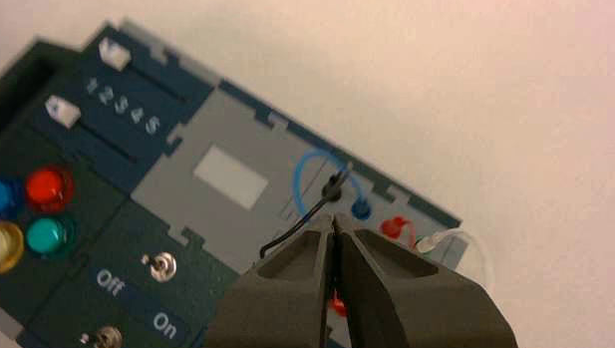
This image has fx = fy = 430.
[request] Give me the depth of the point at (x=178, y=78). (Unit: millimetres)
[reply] 314 millimetres.
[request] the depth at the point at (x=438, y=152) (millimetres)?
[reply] 388 millimetres.
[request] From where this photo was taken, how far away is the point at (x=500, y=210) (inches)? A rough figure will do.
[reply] 15 inches.
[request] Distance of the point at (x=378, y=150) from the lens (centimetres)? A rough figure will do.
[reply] 39 centimetres.
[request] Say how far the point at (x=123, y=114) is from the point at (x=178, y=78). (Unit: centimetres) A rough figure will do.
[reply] 5 centimetres.
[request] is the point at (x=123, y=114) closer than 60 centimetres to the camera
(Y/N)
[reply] Y.
